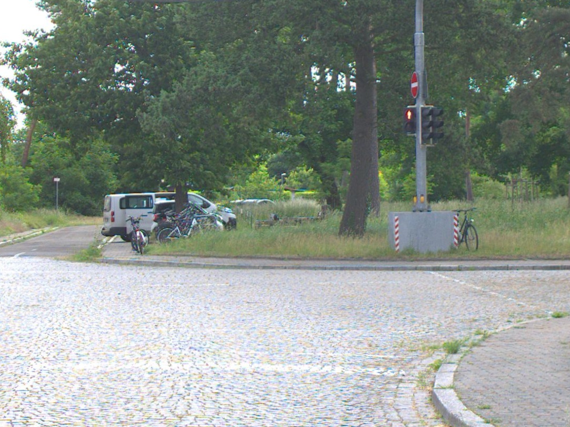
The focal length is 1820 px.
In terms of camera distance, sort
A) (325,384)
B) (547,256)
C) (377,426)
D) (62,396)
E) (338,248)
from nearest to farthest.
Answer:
(377,426) < (62,396) < (325,384) < (547,256) < (338,248)

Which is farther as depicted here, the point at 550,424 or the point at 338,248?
the point at 338,248

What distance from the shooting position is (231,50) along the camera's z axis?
1903 inches

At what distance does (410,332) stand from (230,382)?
229 inches

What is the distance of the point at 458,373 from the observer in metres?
15.4

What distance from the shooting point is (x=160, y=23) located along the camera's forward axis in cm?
5850

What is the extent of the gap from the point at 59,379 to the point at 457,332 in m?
6.75

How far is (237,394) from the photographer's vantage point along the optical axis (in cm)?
1433

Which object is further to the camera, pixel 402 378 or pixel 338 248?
pixel 338 248

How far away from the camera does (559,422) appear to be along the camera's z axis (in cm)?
1187

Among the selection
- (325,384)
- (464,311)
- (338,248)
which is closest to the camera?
(325,384)

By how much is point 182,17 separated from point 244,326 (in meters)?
38.0

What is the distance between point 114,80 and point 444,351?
43548 mm

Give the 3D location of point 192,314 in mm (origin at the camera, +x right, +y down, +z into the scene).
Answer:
(-1198, 1296, 23663)

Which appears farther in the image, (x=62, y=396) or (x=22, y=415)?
(x=62, y=396)

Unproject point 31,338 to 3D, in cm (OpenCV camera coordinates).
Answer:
(-274, 134, 1964)

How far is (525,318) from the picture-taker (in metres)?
23.3

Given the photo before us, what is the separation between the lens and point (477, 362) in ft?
53.1

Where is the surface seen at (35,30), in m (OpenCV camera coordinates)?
(-8.43, -6.16, 61.51)

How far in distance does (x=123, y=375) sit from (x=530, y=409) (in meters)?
4.27

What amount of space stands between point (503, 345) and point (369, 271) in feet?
55.8

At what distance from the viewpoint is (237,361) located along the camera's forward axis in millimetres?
17026

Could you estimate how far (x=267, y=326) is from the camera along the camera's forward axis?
21301mm
